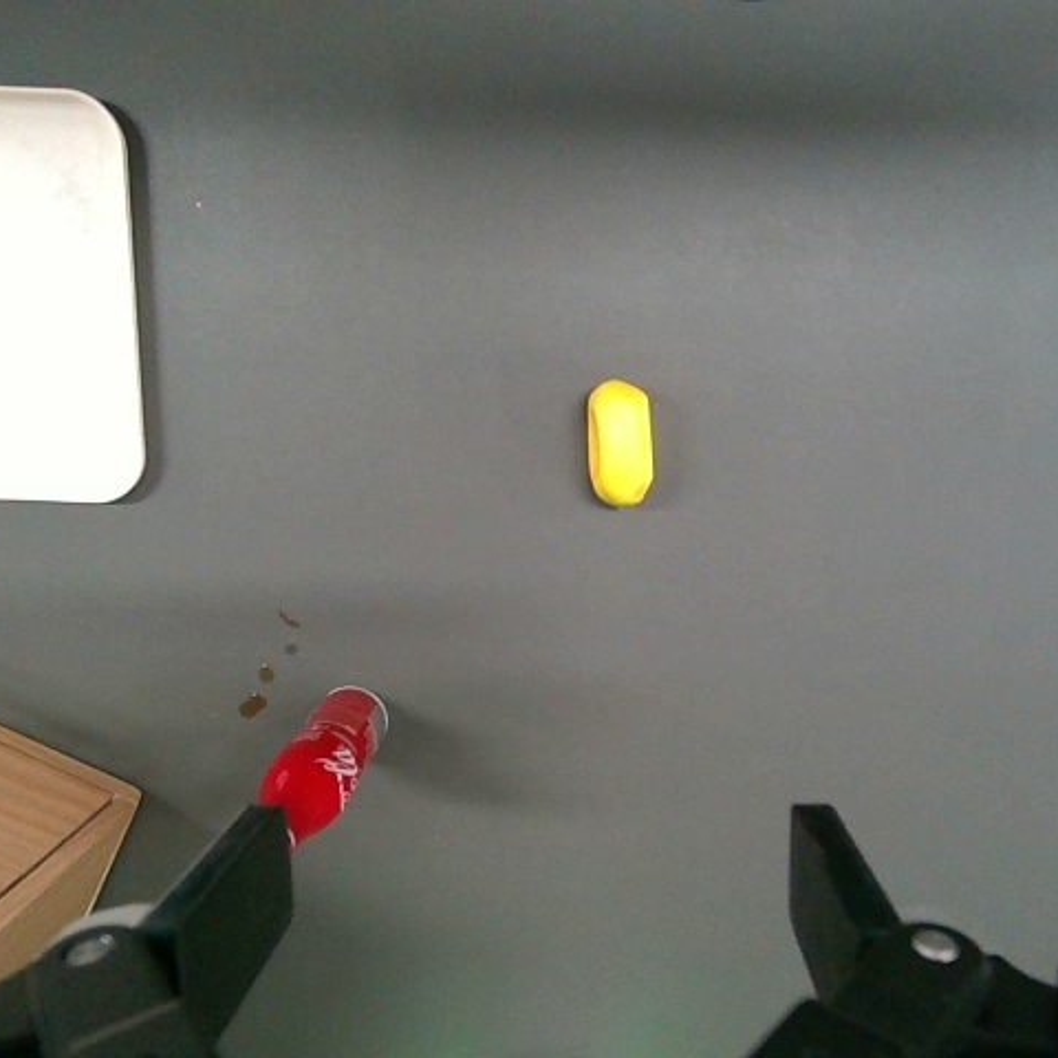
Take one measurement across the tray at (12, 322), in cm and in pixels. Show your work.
True span ≈ 27.1 cm
Endpoints: (12, 87), (12, 499)
Span in the image = 499 - 87 = 412 px
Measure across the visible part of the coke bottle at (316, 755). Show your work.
True span ≈ 5.0 cm
Endpoints: (294, 737), (356, 787)
Span in the image = √((356 - 294)² + (787 - 737)²) = 80 px
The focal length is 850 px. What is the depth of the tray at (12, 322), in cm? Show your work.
Depth = focal length · true span / span in the image = 850 · 27.1 / 412 = 55.9 cm
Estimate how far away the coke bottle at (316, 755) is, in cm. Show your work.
Depth = focal length · true span / span in the image = 850 · 5.0 / 80 = 53.1 cm
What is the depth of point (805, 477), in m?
0.596
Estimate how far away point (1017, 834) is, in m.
0.652
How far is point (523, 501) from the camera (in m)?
0.598
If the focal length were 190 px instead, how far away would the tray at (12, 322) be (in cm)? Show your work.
Depth = focal length · true span / span in the image = 190 · 27.1 / 412 = 12.5 cm
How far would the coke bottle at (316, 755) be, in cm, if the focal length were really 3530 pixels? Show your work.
Depth = focal length · true span / span in the image = 3530 · 5.0 / 80 = 220.6 cm
